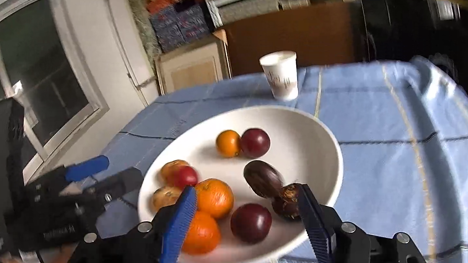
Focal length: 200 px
Side to side, the width of the dark wrinkled fruit @ x=263, y=179 is about 2.9 cm.
The overall length of the dark wrinkled fruit @ x=263, y=179 works out to 4.1 cm.
Of the dark wrinkled fruit @ x=263, y=179 and the paper cup @ x=279, y=65, the lower depth value goes to the dark wrinkled fruit.
The straight-line distance between the paper cup @ x=279, y=65 and the dark wrinkled fruit @ x=263, y=179 is 24.8 cm.
The range from the camera to the white bowl @ x=305, y=151 is 25.0 cm.
